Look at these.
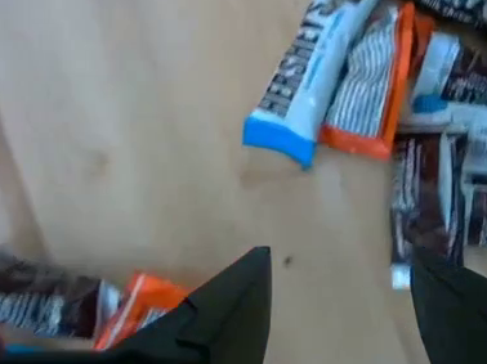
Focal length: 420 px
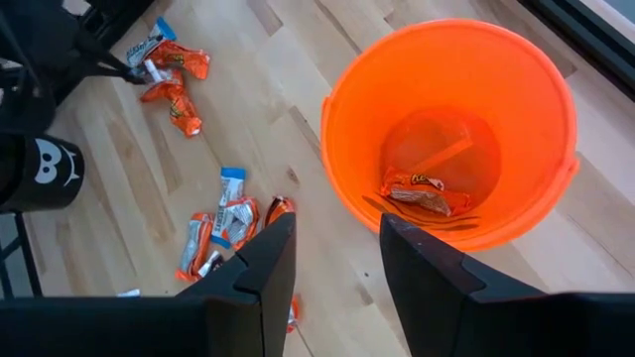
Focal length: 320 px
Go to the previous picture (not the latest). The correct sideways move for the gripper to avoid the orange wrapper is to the left.
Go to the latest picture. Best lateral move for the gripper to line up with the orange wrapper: left.
